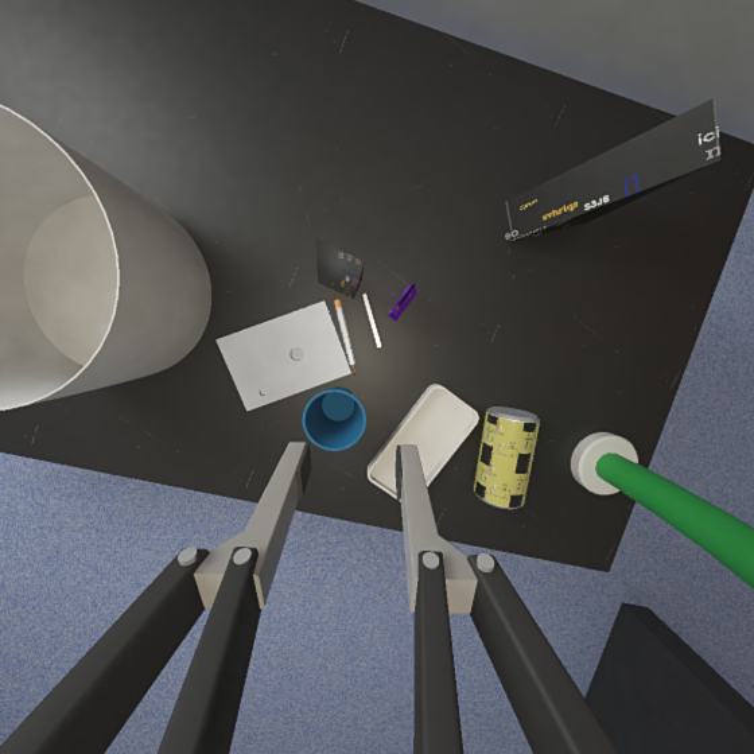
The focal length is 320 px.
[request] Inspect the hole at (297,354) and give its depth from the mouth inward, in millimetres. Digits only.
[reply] 9
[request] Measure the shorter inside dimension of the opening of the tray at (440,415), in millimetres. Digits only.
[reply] 76
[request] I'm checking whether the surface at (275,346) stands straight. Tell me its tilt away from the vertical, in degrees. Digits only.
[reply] 90
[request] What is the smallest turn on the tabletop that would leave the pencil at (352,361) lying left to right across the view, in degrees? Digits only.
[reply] 77
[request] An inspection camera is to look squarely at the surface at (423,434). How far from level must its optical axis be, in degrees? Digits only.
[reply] 90
